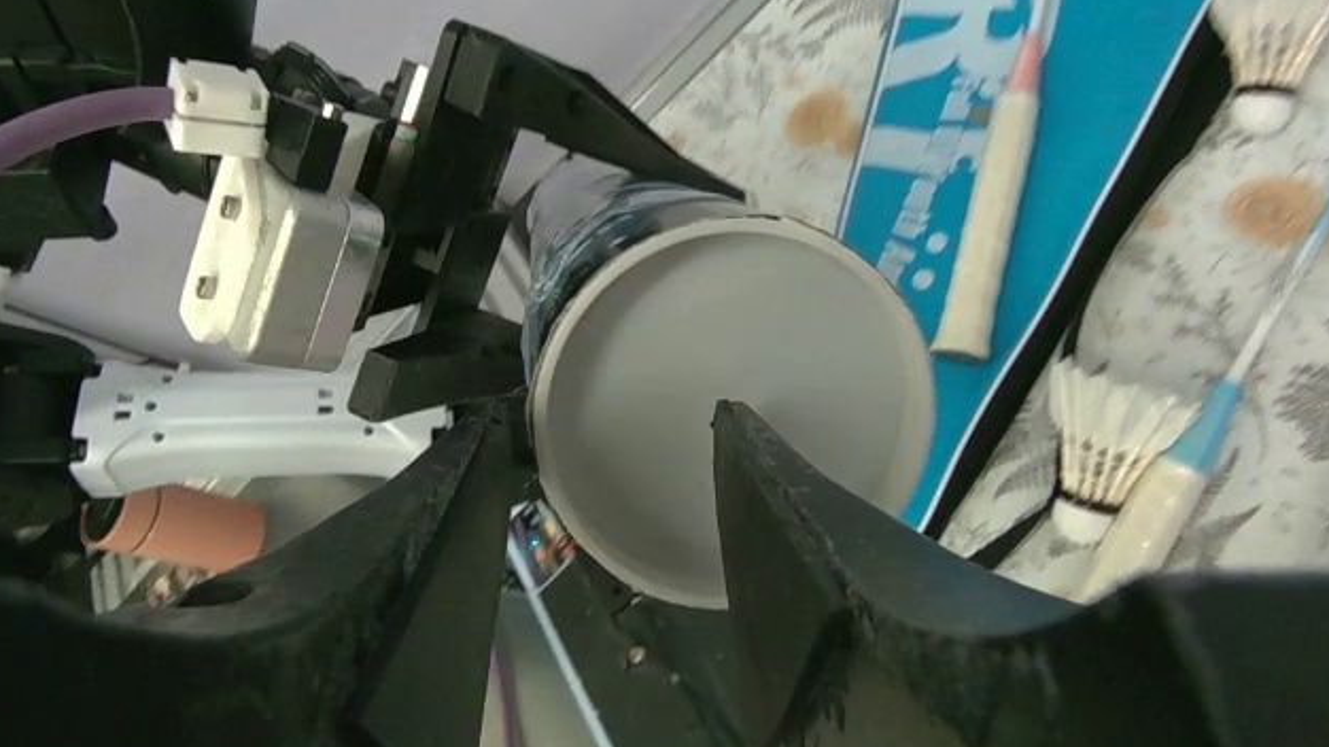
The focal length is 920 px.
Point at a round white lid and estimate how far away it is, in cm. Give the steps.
Location: (735, 310)
Edges: (548, 498), (904, 303)
Apparent size = √((904 − 548)² + (498 − 303)²) = 406 px
True size ≈ 6.6 cm
Distance from the camera = focal length × true size / apparent size = 920 × 6.6 / 406 = 15.0 cm
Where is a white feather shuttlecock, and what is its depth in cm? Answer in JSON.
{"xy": [1122, 423], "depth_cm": 41.5}
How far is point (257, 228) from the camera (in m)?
0.201
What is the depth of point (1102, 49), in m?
0.532
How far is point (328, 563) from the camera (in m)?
0.081
